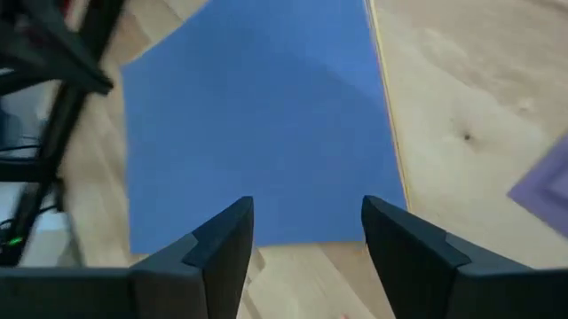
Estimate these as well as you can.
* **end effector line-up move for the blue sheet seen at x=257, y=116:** Left: 3.4cm, up: 0.7cm.
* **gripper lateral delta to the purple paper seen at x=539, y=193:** Right: 10.6cm.
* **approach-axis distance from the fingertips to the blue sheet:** 13.6cm.
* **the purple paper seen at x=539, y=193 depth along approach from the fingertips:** 2.2cm.
